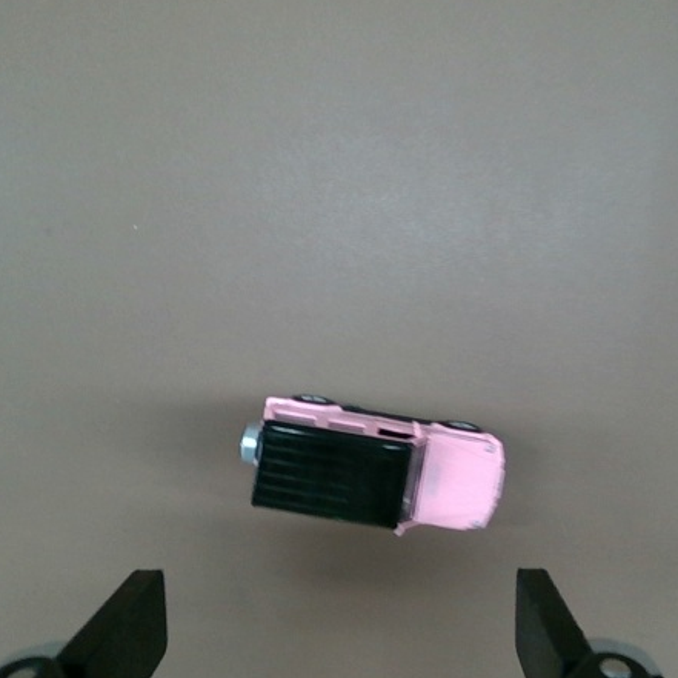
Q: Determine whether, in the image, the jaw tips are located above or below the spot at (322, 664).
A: above
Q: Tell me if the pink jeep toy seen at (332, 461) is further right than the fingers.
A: no
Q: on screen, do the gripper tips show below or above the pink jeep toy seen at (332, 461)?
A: below
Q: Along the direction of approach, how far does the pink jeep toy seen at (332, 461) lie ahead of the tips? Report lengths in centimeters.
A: 11
